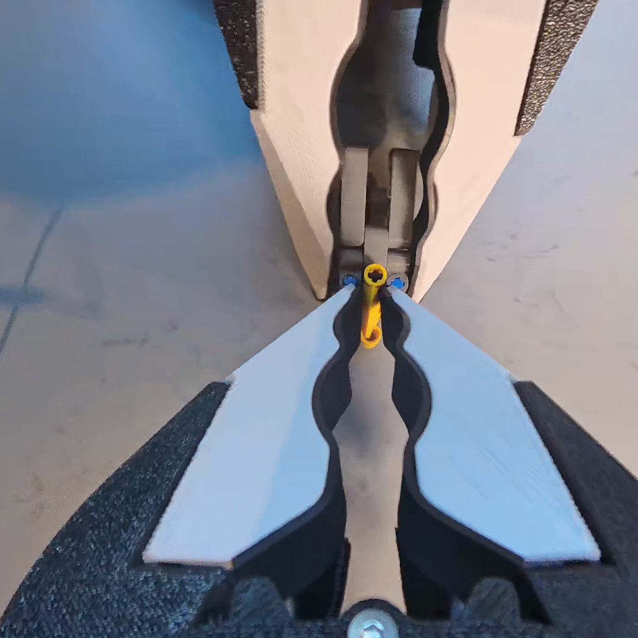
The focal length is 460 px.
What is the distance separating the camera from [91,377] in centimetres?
16.5

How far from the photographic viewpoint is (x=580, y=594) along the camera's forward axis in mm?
54

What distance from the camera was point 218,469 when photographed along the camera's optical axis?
7.8cm

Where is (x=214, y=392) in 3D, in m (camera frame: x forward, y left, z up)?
(0.095, 0.020, -0.015)

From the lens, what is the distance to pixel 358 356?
167 mm

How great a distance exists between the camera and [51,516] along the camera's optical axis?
155mm

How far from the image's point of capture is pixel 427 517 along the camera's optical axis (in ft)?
0.220

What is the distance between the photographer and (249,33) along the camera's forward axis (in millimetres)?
118

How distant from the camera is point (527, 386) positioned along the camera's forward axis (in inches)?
3.50

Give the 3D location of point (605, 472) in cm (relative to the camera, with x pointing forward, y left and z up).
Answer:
(6.9, -4.7, -2.5)

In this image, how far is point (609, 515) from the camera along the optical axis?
6.3 centimetres
